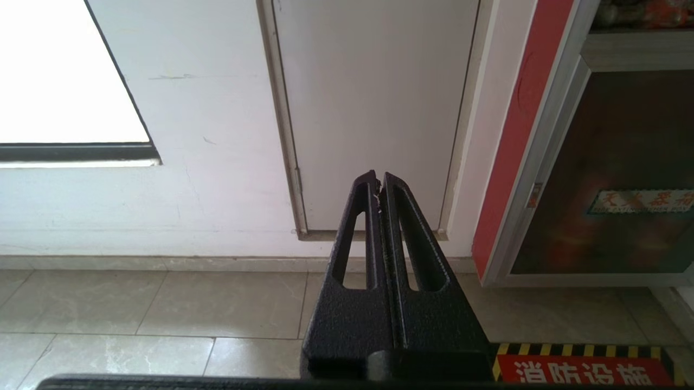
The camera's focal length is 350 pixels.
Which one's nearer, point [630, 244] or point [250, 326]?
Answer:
point [630, 244]
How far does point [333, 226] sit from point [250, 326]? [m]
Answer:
0.47 meters
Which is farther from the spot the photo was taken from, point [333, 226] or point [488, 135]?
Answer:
point [333, 226]
